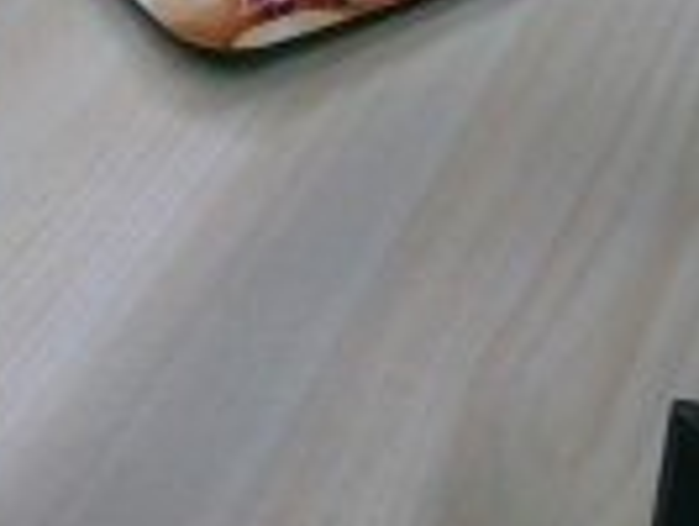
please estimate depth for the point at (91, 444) It's roughly 154 mm from the lens.
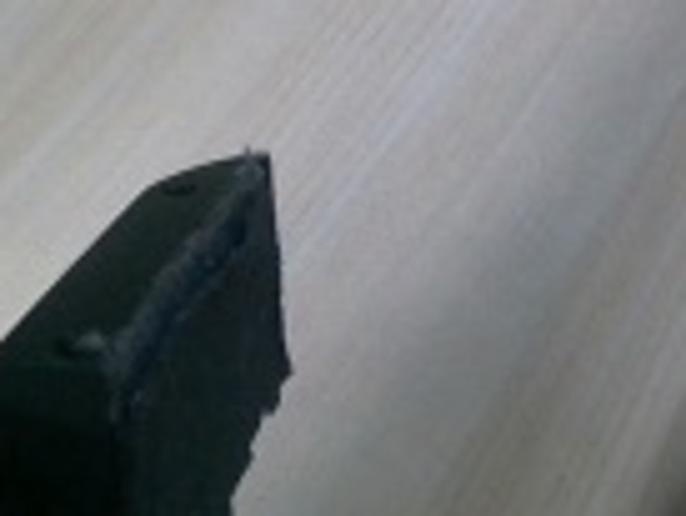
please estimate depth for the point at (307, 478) It's roughly 144 mm from the lens.
